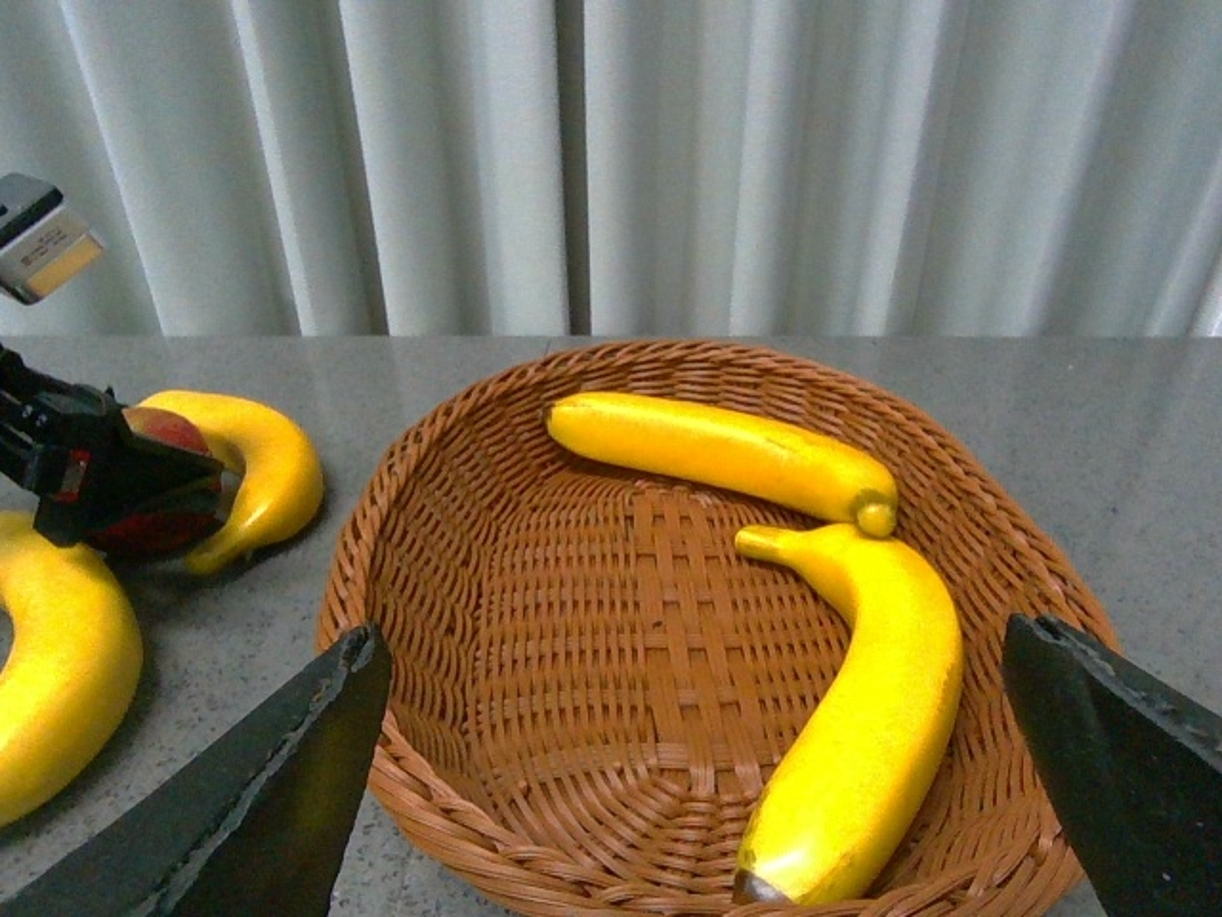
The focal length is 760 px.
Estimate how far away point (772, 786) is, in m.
0.213
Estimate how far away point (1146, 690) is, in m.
0.082
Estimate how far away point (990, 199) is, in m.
0.612
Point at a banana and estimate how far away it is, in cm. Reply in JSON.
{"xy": [783, 463], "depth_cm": 35.8}
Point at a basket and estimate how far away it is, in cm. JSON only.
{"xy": [604, 686], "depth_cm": 28.8}
